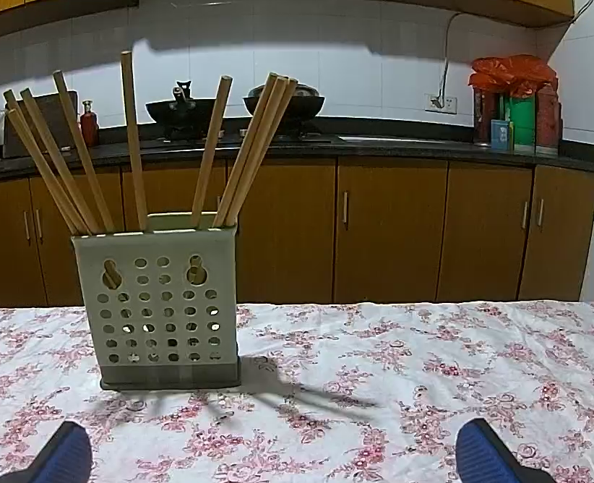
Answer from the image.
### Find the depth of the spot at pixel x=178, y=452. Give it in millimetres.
289 mm

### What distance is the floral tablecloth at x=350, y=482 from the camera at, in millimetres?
265 mm

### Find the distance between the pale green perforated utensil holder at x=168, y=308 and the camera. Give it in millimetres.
354 mm

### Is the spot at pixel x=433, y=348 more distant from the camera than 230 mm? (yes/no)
yes

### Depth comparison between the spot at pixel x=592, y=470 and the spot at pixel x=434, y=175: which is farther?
the spot at pixel x=434, y=175

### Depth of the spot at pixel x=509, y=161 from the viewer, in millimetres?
1594 mm

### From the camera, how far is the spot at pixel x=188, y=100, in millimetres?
1605 mm

